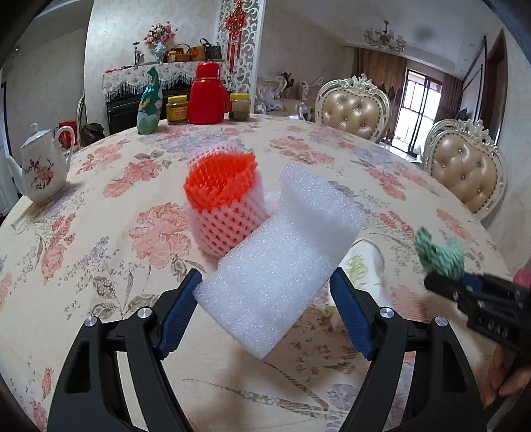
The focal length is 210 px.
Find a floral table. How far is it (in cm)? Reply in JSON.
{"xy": [100, 233], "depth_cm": 20.6}
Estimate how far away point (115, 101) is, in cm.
141.6
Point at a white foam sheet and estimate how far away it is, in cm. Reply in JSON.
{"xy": [275, 266], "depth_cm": 10.3}
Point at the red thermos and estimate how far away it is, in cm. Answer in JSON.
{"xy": [207, 95], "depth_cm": 60.3}
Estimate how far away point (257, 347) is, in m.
0.083
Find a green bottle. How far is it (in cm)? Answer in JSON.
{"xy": [149, 106], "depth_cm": 51.8}
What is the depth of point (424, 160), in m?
0.812
